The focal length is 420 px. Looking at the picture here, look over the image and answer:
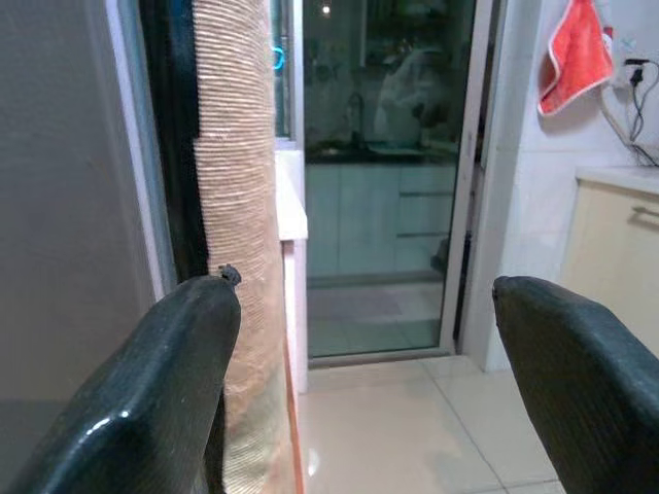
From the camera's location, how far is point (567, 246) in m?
1.266

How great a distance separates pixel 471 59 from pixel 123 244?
125.9 centimetres

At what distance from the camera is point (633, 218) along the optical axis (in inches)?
42.14

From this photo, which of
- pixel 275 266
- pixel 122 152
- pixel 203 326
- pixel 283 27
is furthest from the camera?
pixel 283 27

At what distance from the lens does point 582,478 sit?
0.067 metres

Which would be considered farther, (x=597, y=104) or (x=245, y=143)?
(x=597, y=104)

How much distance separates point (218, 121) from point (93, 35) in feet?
0.134

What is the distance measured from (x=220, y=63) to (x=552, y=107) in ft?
3.831

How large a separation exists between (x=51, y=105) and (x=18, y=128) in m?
0.012

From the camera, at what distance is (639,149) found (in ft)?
3.829

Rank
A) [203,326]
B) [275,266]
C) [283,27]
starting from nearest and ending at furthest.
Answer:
[203,326] < [275,266] < [283,27]

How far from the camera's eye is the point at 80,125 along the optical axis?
12.7 cm

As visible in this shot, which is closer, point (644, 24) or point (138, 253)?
point (138, 253)

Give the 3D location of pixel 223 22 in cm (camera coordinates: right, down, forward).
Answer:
(-3.3, -7.0, 12.8)

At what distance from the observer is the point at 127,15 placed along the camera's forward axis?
0.398ft

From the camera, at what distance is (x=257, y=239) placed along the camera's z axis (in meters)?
0.162

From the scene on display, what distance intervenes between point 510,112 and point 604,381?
126.7cm

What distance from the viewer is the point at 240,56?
13.8 cm

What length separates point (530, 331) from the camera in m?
0.084

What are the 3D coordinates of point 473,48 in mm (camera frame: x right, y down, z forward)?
(401, -560, 1171)

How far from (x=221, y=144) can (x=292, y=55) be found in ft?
3.180

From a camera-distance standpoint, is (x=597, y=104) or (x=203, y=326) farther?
(x=597, y=104)

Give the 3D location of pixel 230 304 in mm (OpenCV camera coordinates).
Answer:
(-22, 13, 93)
